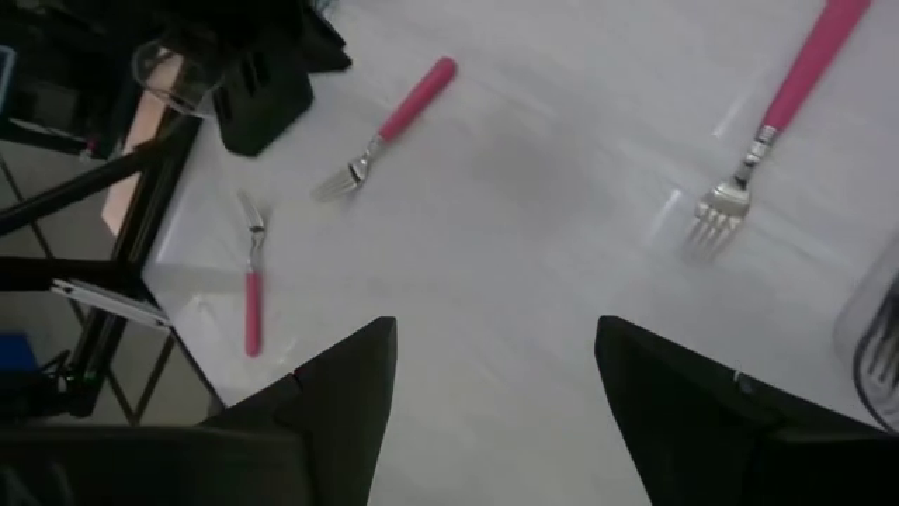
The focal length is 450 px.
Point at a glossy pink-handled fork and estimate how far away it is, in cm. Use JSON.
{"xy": [347, 180], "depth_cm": 47.2}
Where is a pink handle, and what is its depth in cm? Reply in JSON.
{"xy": [441, 75], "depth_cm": 41.1}
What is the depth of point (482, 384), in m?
0.380
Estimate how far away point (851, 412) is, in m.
0.259
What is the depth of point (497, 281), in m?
0.379
